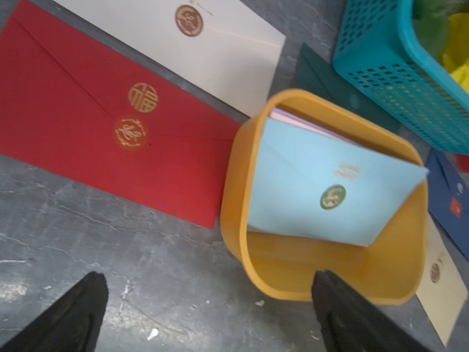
Q: If the camera rolled a full turn around its lens axis, which side of the image would the red envelope at pixel column 60, row 105 be on, right or left?
A: Left
Q: Moving the center of a region of interest from the red envelope at pixel column 60, row 105 over to the green envelope at pixel column 318, row 78, is the horizontal move to the left or right?
A: Right
Q: Suppose a sound pulse were emitted from the camera. Which would it hit later, the green envelope at pixel column 318, row 78 or the red envelope at pixel column 60, row 105?
A: The green envelope
